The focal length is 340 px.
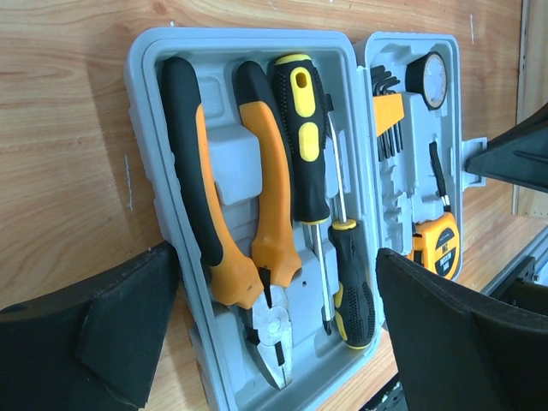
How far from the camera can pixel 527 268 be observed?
50.7 cm

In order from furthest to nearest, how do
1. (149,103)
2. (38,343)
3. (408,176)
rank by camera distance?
(408,176)
(149,103)
(38,343)

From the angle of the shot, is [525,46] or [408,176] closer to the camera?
[408,176]

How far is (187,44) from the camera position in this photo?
0.12 meters

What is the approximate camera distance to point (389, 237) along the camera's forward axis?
9.51 inches

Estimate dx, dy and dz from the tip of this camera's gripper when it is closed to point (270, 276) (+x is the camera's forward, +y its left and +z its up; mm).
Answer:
(10, 4, -14)

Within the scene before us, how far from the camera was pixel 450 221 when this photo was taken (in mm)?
274

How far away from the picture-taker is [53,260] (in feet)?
0.40

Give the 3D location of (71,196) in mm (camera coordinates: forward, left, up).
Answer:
(123, 77, 4)

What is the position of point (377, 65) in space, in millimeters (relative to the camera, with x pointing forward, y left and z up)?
(211, -62, 91)

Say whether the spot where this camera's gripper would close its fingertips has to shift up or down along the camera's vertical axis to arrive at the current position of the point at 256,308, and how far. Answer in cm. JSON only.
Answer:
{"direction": "down", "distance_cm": 2.8}

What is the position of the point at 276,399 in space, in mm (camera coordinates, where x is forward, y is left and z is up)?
(188, 1, -108)

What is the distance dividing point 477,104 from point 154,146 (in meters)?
0.35

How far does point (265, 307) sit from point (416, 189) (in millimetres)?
155

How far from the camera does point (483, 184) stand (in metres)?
0.29

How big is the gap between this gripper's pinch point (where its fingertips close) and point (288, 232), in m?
0.02

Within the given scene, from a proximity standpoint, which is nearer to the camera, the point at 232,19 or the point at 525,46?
the point at 232,19

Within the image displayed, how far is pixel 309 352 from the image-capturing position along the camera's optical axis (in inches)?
7.95

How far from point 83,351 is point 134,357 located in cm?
3.0

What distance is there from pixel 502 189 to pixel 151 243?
439mm

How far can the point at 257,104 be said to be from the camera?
149mm

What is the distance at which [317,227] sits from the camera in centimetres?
18.3

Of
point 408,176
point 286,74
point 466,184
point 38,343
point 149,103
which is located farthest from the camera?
point 466,184

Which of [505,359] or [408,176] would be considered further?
[408,176]

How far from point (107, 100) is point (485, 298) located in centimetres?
14.3

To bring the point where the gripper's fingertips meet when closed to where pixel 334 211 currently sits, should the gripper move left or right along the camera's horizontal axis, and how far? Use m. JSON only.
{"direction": "right", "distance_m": 0.033}

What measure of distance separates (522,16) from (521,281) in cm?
34.5
